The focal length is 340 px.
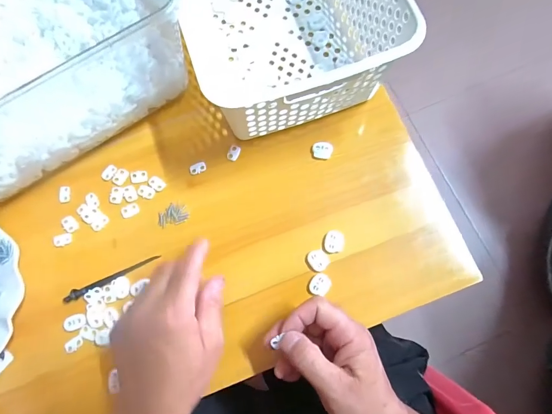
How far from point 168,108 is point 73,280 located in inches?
8.76

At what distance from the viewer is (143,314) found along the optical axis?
0.27 meters

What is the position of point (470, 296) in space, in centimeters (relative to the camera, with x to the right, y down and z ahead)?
(48.4, 22.4, 85.5)

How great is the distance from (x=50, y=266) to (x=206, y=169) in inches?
7.82

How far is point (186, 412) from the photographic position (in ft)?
0.88

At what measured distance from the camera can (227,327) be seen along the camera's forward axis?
36.0 cm

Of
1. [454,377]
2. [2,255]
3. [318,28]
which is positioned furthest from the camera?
[454,377]

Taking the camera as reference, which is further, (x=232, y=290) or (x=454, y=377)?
(x=454, y=377)

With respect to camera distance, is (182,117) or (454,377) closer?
(182,117)

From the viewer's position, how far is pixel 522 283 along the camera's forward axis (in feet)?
2.69

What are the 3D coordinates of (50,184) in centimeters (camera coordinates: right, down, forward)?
(-25.9, -2.6, 39.6)

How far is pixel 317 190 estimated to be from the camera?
0.40 metres

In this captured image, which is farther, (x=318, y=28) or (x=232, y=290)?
(x=318, y=28)

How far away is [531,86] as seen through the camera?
1.13 metres

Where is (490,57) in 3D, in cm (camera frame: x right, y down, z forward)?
(81.5, -56.8, 130.7)

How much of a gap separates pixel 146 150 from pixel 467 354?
0.91 m

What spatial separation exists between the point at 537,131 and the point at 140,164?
45.15 inches

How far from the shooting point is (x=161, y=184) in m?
0.39

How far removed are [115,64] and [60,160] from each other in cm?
12.2

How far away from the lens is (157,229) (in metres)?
0.38

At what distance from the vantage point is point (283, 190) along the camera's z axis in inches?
15.66

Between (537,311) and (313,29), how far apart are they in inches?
31.99

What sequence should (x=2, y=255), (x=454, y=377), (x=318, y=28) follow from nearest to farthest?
(x=2, y=255) → (x=318, y=28) → (x=454, y=377)
